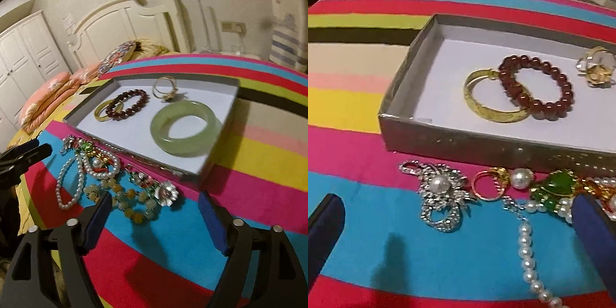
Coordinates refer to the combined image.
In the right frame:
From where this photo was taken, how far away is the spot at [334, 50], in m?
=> 0.270m
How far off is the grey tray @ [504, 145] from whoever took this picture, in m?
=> 0.167m
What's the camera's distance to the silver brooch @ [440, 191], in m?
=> 0.162m
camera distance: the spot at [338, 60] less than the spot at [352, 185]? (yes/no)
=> No
